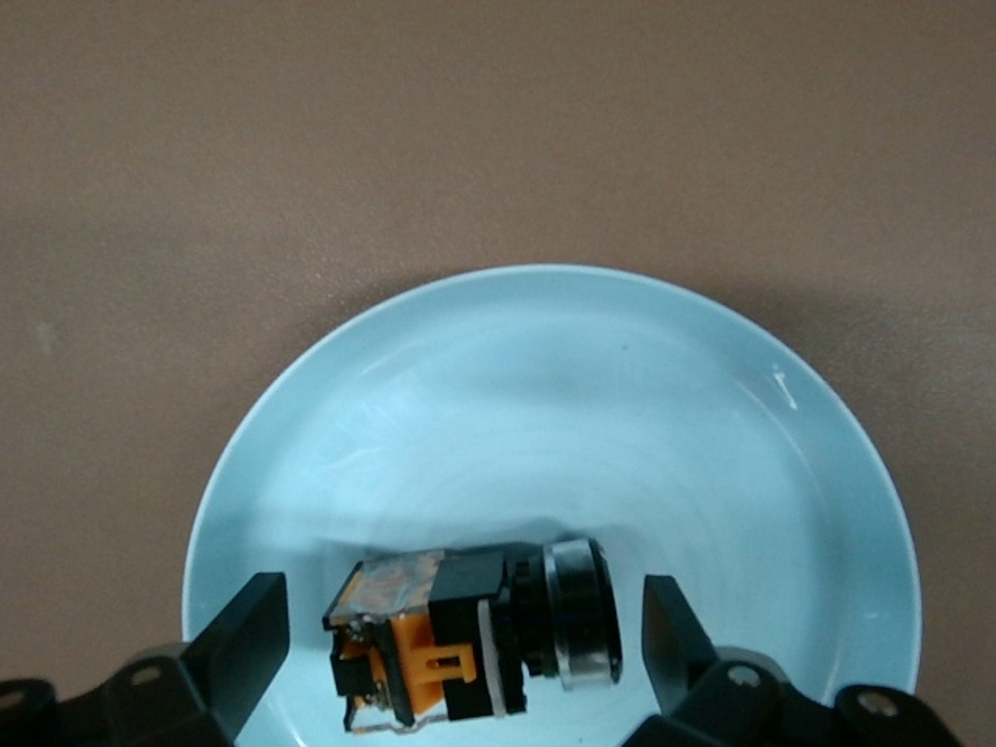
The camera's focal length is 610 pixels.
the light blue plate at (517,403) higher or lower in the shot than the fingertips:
higher
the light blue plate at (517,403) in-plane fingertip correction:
14mm right / 56mm up
